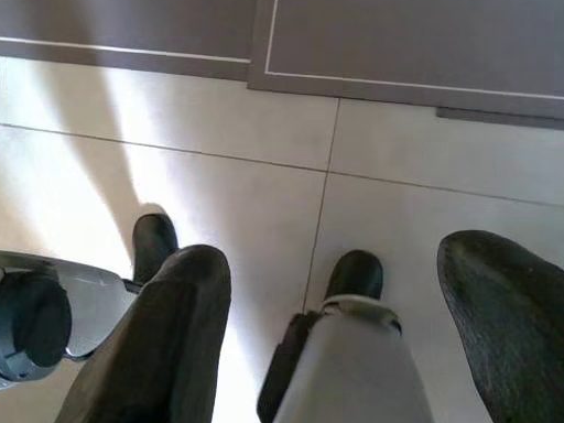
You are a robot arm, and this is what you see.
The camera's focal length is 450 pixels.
Operator: In the actual world, the point at (x=521, y=212) is how far from the tiled floor located at (x=196, y=175)? Answer in a sentence.
Robot: The real-world distance between the point at (x=521, y=212) and the tiled floor located at (x=196, y=175) is approximately 43.9 cm.
Operator: What's the depth to the tiled floor located at (x=196, y=175)? Answer in a sentence.
Robot: The distance between the camera and the tiled floor located at (x=196, y=175) comes out to 64.2 cm.
Operator: Is the point at (x=457, y=306) less than 7 cm from the camera? (Y/N)
Robot: N
